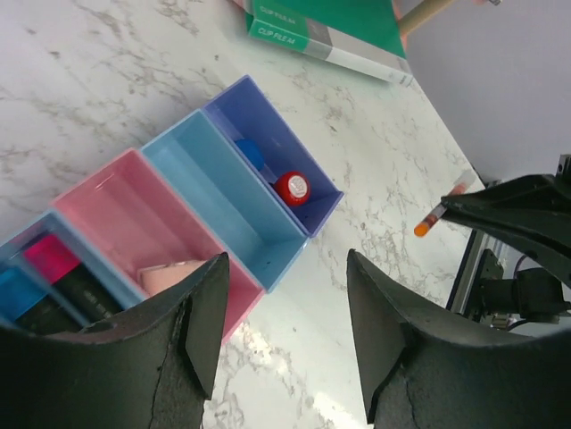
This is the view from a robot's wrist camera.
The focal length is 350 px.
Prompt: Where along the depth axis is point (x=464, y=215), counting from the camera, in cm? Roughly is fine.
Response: 29 cm.

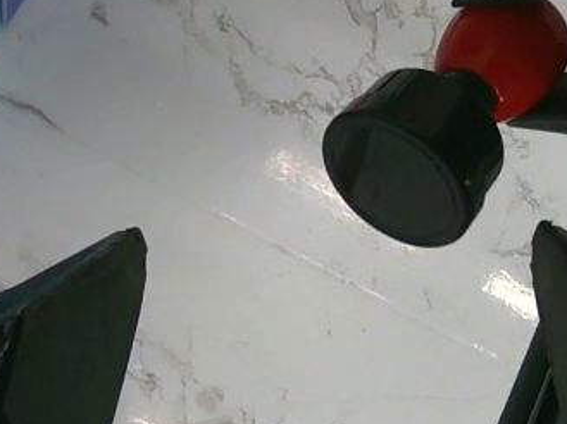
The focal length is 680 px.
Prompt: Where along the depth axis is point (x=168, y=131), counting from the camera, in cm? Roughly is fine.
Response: 32 cm.

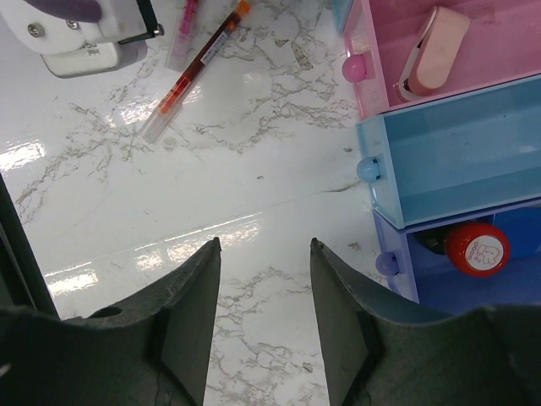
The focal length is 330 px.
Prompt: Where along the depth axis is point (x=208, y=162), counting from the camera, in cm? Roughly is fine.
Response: 29 cm.

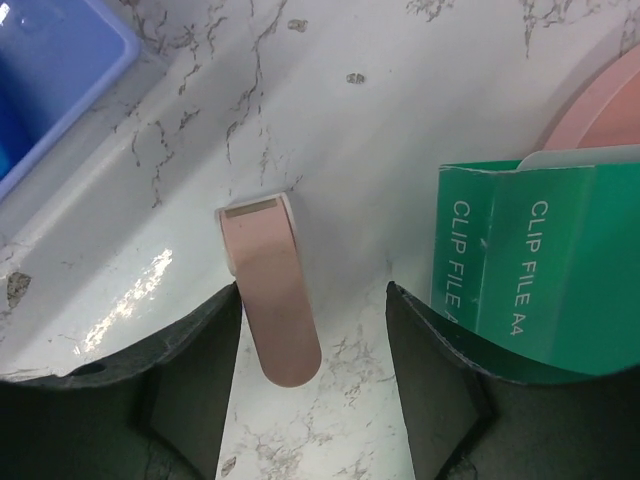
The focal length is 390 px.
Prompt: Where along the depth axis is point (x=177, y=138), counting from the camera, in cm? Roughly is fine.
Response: 14 cm.

